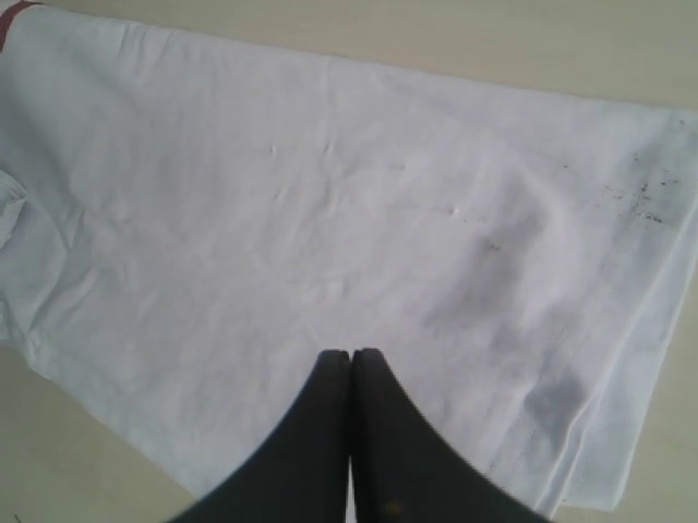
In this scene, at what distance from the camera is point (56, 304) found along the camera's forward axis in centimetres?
34.7

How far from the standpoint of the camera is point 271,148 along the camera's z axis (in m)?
0.305

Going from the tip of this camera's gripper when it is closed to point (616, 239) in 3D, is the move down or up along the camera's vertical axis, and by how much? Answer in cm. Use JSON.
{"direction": "up", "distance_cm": 3.3}

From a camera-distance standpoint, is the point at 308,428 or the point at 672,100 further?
the point at 672,100

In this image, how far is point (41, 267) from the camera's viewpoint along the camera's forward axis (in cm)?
35.6

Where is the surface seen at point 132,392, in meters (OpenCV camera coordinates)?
(-0.125, 0.088, 0.316)

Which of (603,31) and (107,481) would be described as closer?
(603,31)

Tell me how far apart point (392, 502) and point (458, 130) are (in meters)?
0.221

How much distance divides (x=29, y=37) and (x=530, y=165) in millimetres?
374

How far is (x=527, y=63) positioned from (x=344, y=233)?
4.72 inches

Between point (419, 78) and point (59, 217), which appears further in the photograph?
point (59, 217)

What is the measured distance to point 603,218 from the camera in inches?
9.09

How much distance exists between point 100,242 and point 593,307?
0.284 m

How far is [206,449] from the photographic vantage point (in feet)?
0.967

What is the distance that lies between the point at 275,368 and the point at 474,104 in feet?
0.553

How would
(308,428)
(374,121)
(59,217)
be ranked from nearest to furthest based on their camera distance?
1. (308,428)
2. (374,121)
3. (59,217)

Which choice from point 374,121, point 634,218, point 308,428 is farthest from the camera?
point 374,121

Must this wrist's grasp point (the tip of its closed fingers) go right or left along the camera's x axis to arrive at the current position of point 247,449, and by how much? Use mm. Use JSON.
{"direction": "left", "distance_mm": 52}

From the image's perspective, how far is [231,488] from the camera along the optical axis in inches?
2.66

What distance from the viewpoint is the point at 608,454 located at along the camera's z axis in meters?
0.219

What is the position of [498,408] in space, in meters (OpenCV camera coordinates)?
(0.067, 0.073, 0.239)

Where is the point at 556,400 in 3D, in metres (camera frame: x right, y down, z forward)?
(0.089, 0.067, 0.229)

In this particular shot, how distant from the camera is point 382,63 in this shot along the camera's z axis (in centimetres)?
28.5

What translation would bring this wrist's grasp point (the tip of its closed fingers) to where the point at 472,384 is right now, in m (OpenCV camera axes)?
(0.057, 0.033, 0.124)

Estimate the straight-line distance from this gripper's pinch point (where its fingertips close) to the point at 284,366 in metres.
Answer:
0.169

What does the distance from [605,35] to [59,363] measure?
35.3cm

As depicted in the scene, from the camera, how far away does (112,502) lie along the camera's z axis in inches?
12.32
